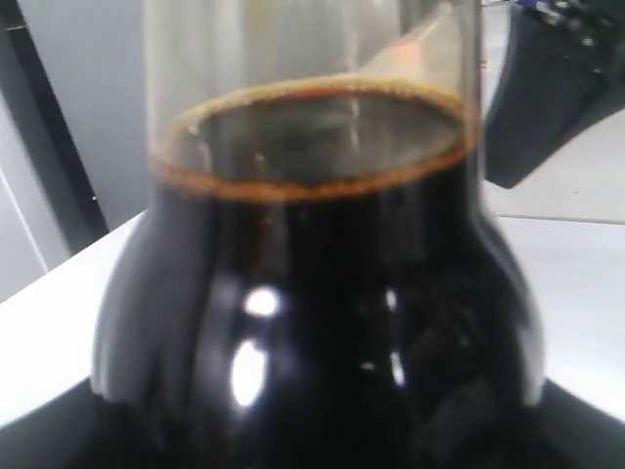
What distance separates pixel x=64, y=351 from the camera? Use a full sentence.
Looking through the camera, pixel x=64, y=351 is about 40.8 centimeters away.
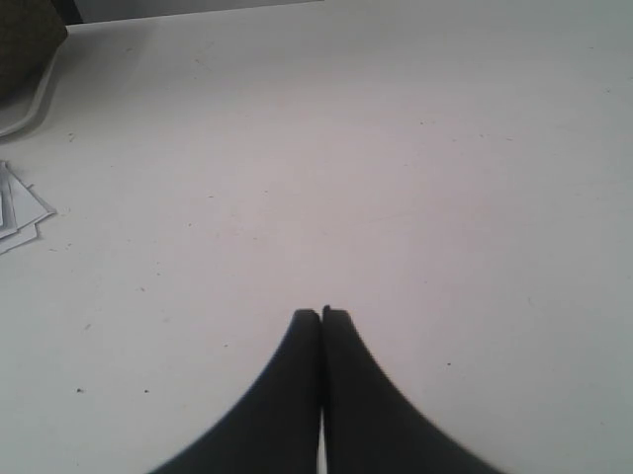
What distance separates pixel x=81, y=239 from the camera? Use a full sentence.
Looking through the camera, pixel x=81, y=239 is about 35.2 centimeters away.
